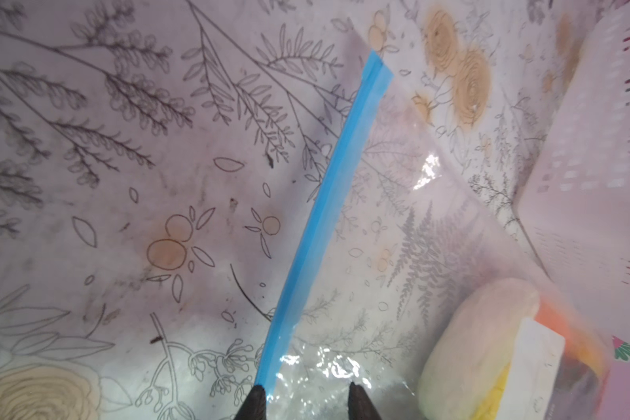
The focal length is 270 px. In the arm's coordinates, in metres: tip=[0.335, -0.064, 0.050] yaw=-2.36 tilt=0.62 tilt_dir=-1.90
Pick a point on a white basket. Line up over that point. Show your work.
White basket: at (609, 205)
Where the gripper would land: (263, 349)
Offset right in the picture ≈ 0.222 m
Offset up in the picture ≈ 0.059 m
Picture right, in the arm's axes = (cos(yaw), sin(yaw)) = (cos(-2.36), sin(-2.36)) = (-0.710, -0.704)
Picture up, in the arm's axes = (-sin(yaw), cos(yaw)) = (0.704, -0.710)
Move = offset right · picture right + offset up · picture up = 0.222 · (-0.710, -0.704) + 0.059 · (0.704, -0.710) = (-0.116, -0.198) m
Target = tip + move = (0.335, -0.064) + (-0.116, -0.198) = (0.219, -0.262) m
Distance to move = √((-0.116)² + (-0.198)²) = 0.229 m
Lined up to begin with (within 0.02 m)? 0.229 ≥ 0.02, so no
